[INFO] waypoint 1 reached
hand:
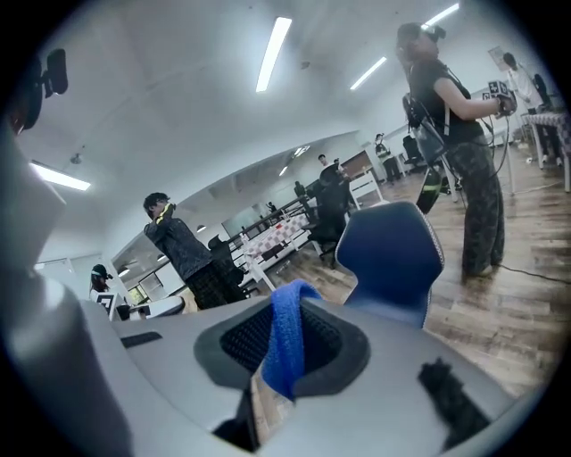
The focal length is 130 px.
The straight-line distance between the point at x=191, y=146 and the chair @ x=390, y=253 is 3.45 meters.
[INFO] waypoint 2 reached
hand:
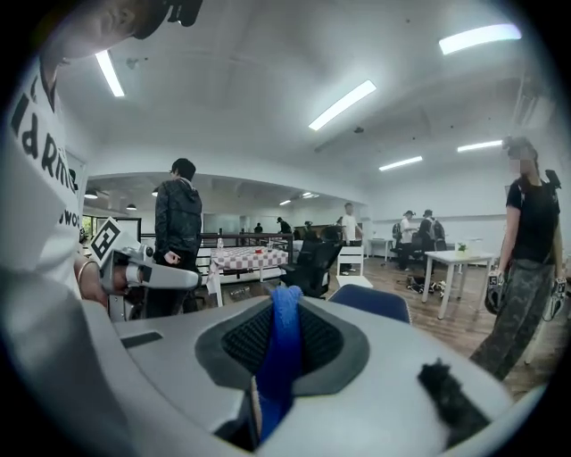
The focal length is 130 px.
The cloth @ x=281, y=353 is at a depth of 0.08 meters.
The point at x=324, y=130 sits 2.81 meters from the camera.
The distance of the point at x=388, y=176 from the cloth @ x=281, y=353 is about 5.80 meters.
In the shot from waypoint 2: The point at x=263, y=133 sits 2.70 meters from the camera.
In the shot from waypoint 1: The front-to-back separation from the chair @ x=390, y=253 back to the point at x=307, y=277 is 1.35 meters.
